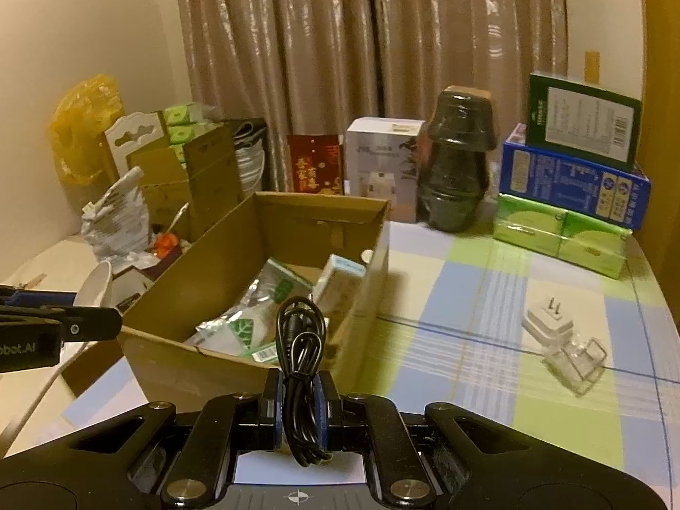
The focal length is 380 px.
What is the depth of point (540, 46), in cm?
104.3
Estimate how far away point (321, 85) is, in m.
1.589
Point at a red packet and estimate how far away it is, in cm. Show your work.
Position in the image: (314, 155)
Edges: (291, 165), (341, 164)
Size in the image = √((341 − 291)² + (165 − 164)²) = 50 px
Real size ≈ 10.1 cm
Depth = focal length × real size / size in the image = 380 × 10.1 / 50 = 76.8 cm
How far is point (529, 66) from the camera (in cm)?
112.2
